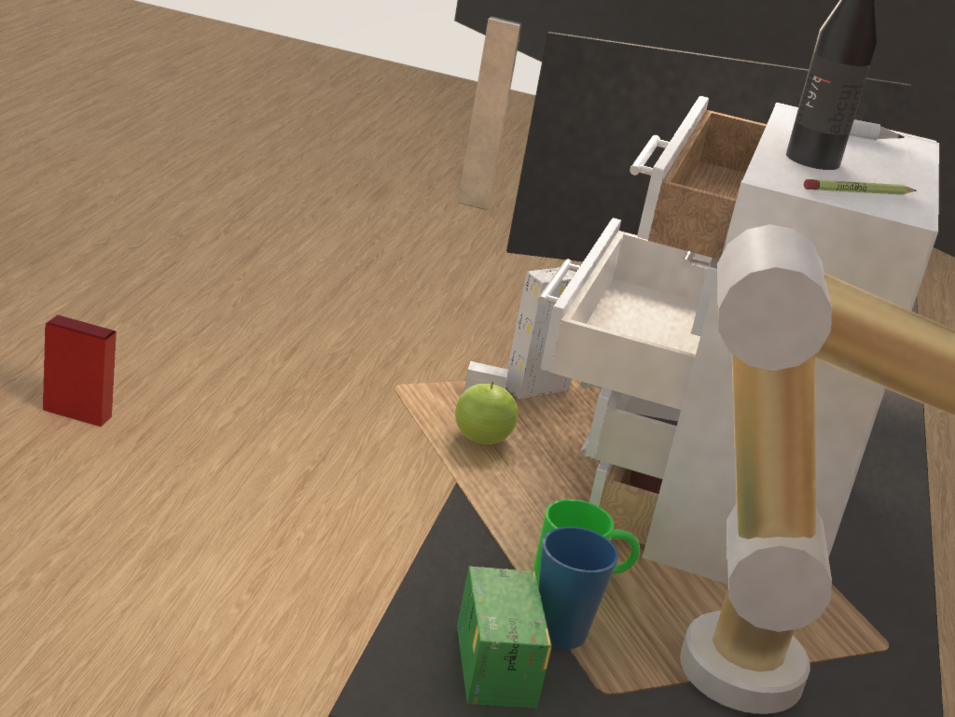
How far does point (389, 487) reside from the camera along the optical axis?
317.7 centimetres

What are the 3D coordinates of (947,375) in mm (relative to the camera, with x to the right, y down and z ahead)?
(441, 16, 1324)

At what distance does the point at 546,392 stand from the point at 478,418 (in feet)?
0.700

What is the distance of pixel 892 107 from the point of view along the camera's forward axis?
1981 millimetres

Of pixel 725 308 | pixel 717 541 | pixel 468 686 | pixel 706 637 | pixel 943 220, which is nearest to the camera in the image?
pixel 725 308

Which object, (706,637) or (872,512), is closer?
(706,637)

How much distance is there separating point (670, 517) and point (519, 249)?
0.568 m

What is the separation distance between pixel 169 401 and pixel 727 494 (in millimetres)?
2045

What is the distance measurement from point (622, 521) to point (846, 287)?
1.533 ft

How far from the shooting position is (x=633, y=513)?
1.637 metres

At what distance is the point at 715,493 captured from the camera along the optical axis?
1579 mm

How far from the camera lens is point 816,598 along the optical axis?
53.62 inches

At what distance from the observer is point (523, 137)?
5601 millimetres

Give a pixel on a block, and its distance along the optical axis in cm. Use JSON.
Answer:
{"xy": [485, 375], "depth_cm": 191.5}

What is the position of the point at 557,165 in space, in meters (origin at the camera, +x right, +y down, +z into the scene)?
(0.112, -0.270, 1.981)

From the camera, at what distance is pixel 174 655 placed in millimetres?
2563

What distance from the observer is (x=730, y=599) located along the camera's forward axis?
1.376m

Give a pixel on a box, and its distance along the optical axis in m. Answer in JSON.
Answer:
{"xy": [503, 638], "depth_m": 1.342}
